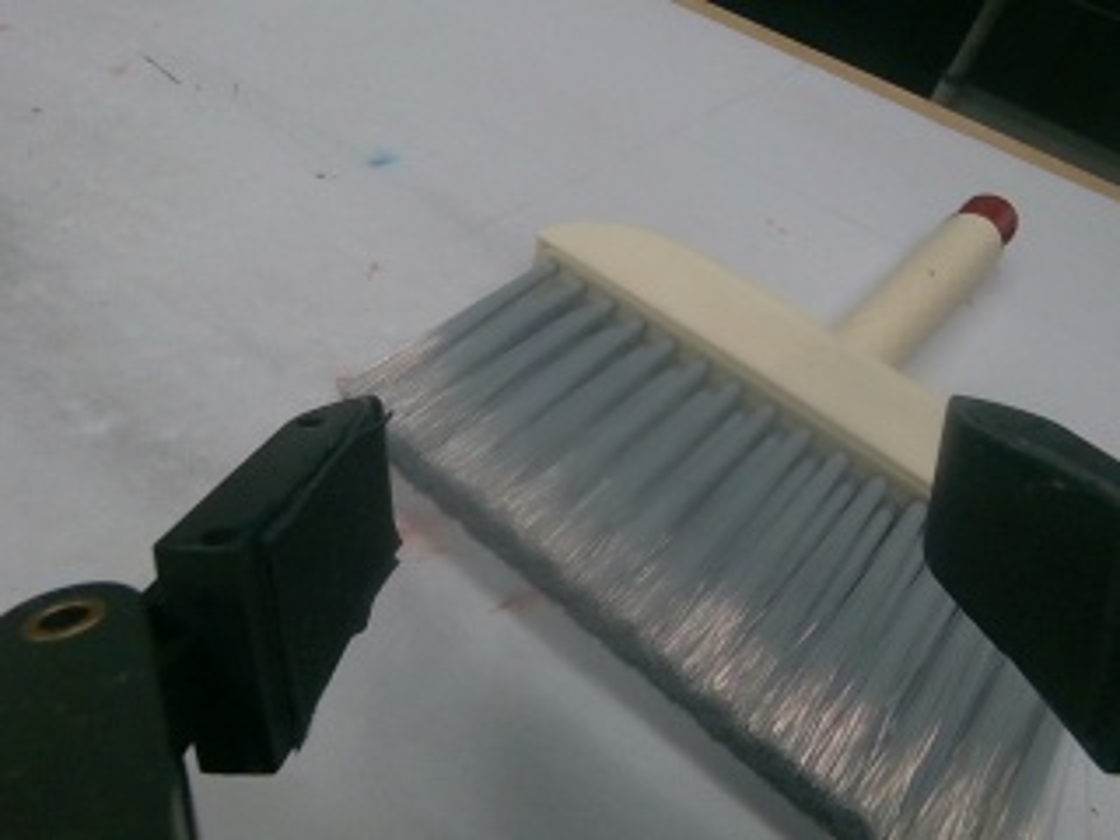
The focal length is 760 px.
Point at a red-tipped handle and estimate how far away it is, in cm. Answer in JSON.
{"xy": [932, 267], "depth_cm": 25.1}
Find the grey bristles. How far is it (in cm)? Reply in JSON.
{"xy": [701, 540], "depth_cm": 15.2}
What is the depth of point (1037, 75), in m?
1.389
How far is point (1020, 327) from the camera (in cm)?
26.4
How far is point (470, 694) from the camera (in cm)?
13.3
